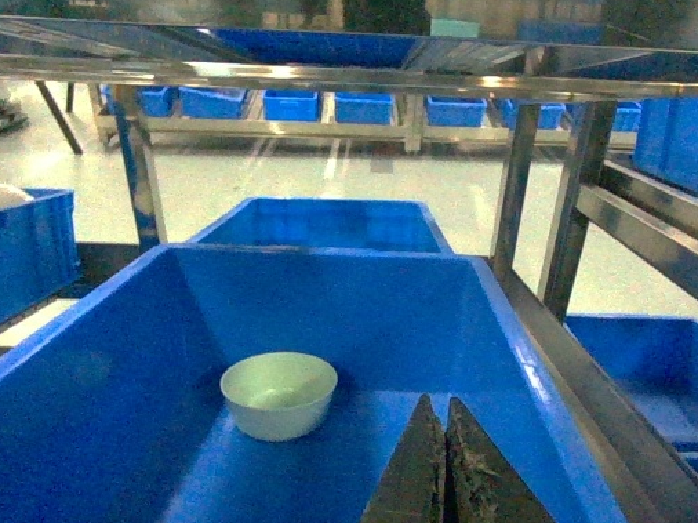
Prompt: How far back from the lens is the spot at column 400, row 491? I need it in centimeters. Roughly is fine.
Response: It's roughly 7 centimeters from the lens.

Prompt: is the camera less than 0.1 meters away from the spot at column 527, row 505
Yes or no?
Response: yes

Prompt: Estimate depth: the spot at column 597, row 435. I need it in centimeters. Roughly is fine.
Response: I'd estimate 59 centimeters.

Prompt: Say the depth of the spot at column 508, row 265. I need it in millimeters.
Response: I'd say 1018 millimeters.

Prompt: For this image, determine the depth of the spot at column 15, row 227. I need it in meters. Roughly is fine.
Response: The spot at column 15, row 227 sits about 0.89 meters away.

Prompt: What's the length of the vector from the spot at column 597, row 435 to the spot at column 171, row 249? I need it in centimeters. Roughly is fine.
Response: The distance is about 52 centimeters.

